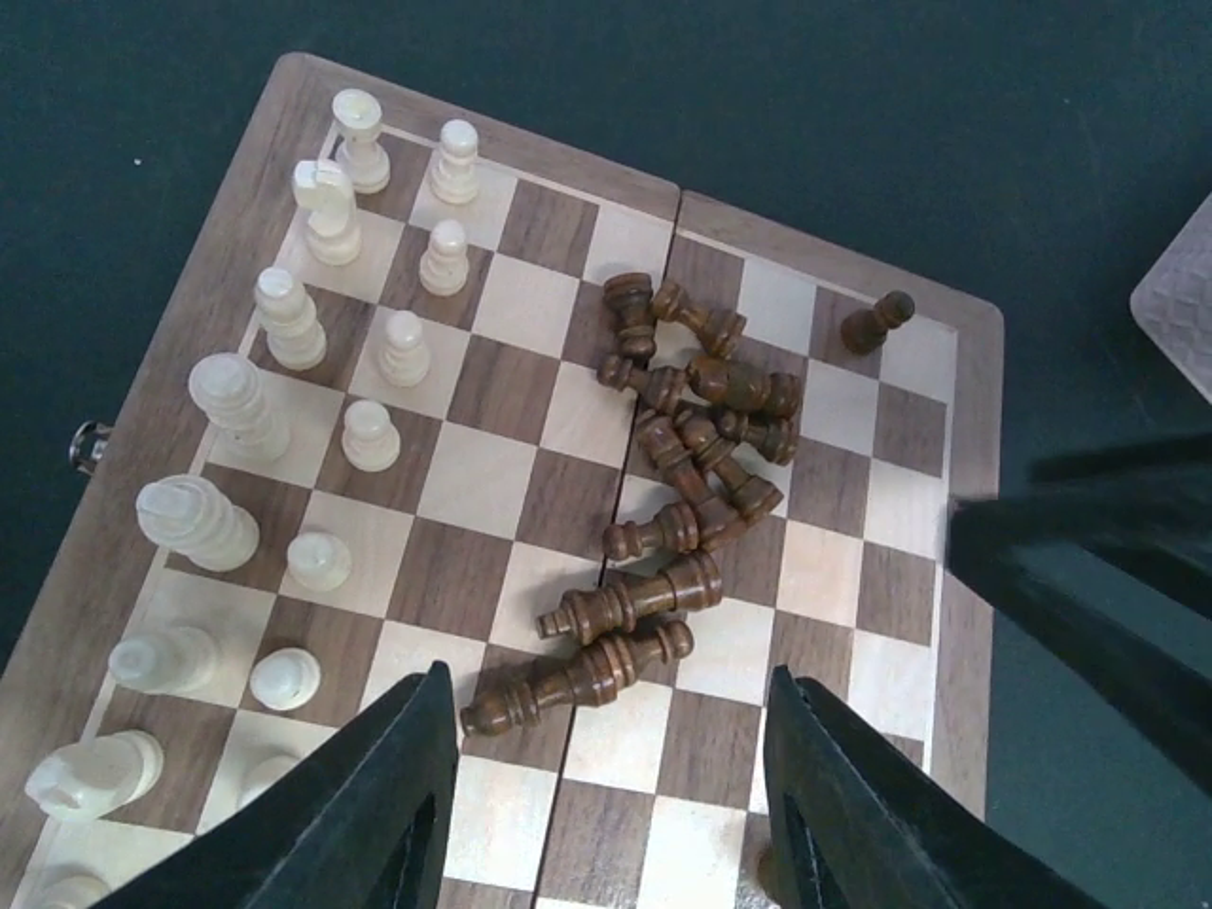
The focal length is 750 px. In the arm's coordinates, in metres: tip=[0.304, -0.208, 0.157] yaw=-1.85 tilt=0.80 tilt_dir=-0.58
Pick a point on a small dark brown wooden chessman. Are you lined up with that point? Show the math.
Small dark brown wooden chessman: at (608, 667)
Going straight down, the gripper lands at: (496, 705)
Offset right in the picture ≈ 0.030 m
Offset up in the picture ≈ 0.011 m
Picture right, in the arm's axes = (cos(yaw), sin(yaw)) = (cos(-1.85), sin(-1.85)) = (-0.276, -0.961)
Picture up, in the arm's axes = (-sin(yaw), cos(yaw)) = (0.961, -0.276)
Move = offset right × picture right + offset up × picture up = 0.030 × (-0.276, -0.961) + 0.011 × (0.961, -0.276) = (0.002, -0.032) m
New position = tip + move = (0.304, -0.208) + (0.002, -0.032) = (0.306, -0.240) m
Length of the move = √(0.002² + (-0.032)²) = 0.032 m
Lined up (within 0.02 m)? 0.032 ≥ 0.02, so no
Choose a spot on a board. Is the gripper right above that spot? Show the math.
Board: at (485, 519)
Going straight down, the gripper lands at: (496, 705)
Offset right in the picture ≈ -0.004 m
Offset up in the picture ≈ 0.053 m
Picture right, in the arm's axes = (cos(yaw), sin(yaw)) = (cos(-1.85), sin(-1.85)) = (-0.276, -0.961)
Picture up, in the arm's axes = (-sin(yaw), cos(yaw)) = (0.961, -0.276)
Move = offset right × picture right + offset up × picture up = -0.004 × (-0.276, -0.961) + 0.053 × (0.961, -0.276) = (0.052, -0.011) m
New position = tip + move = (0.304, -0.208) + (0.052, -0.011) = (0.356, -0.219) m
Length of the move = √(0.052² + (-0.011)²) = 0.053 m
Lined up (within 0.02 m)? 0.053 ≥ 0.02, so no
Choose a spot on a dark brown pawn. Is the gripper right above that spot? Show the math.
Dark brown pawn: at (864, 330)
Going straight down, the gripper lands at: (496, 705)
Offset right in the picture ≈ 0.125 m
Offset up in the picture ≈ 0.129 m
Picture right, in the arm's axes = (cos(yaw), sin(yaw)) = (cos(-1.85), sin(-1.85)) = (-0.276, -0.961)
Picture up, in the arm's axes = (-sin(yaw), cos(yaw)) = (0.961, -0.276)
Move = offset right × picture right + offset up × picture up = 0.125 × (-0.276, -0.961) + 0.129 × (0.961, -0.276) = (0.089, -0.156) m
New position = tip + move = (0.304, -0.208) + (0.089, -0.156) = (0.393, -0.364) m
Length of the move = √(0.089² + (-0.156)²) = 0.180 m
Lined up (within 0.02 m)? 0.180 ≥ 0.02, so no
